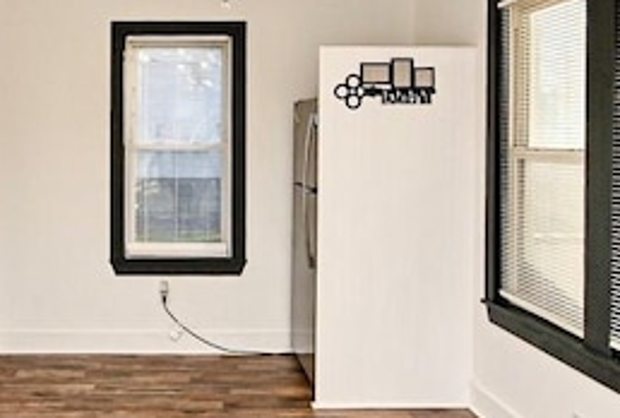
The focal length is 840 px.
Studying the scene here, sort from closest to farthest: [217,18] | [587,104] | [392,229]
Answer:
1. [587,104]
2. [392,229]
3. [217,18]

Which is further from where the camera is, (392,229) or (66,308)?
(66,308)

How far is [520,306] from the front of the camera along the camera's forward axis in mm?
4321

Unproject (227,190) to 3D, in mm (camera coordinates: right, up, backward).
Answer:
(-583, 128, -5736)

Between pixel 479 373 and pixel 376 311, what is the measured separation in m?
0.63

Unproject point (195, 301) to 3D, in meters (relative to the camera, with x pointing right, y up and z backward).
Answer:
(-0.80, -0.63, -5.73)

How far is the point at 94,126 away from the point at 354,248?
2.04m

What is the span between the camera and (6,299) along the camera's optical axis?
5.55 meters

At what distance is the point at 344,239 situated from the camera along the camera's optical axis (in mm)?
4688

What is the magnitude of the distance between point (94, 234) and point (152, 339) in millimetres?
822

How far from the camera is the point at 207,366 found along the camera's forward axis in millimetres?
5450

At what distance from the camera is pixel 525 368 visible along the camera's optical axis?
4.17 m

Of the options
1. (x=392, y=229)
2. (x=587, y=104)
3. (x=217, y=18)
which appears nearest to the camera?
(x=587, y=104)

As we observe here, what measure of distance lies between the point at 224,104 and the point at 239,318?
1.47 metres

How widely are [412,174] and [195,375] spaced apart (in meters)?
1.84

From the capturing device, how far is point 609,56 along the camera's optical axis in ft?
11.0

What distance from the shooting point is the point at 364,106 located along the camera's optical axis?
463cm

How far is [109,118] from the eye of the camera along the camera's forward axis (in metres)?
5.54

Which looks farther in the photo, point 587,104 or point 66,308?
point 66,308

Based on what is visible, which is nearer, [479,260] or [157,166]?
[479,260]

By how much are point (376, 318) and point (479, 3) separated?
1.81 meters

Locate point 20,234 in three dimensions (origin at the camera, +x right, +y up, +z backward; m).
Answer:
(-1.98, -0.17, -5.54)

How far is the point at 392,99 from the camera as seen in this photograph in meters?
4.66
